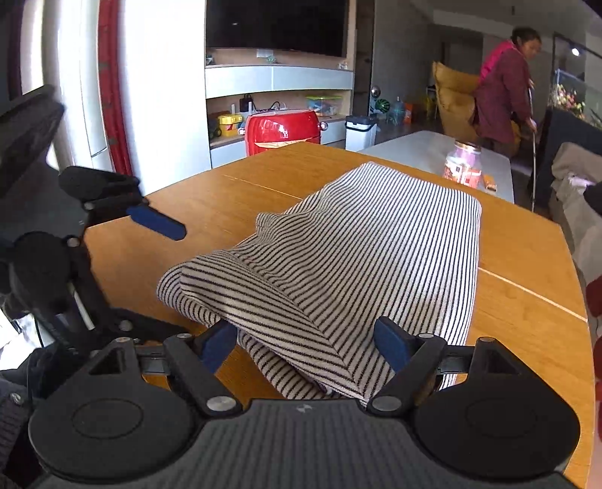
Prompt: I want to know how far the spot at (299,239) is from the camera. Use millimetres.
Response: 248 millimeters

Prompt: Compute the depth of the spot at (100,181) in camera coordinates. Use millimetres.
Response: 180 millimeters

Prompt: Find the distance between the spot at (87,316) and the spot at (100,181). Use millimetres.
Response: 128 millimeters

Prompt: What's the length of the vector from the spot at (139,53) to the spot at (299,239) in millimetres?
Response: 1594 millimeters

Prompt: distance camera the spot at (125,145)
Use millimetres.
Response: 1402 millimeters

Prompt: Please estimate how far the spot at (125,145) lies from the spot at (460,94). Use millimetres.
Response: 2857 millimeters

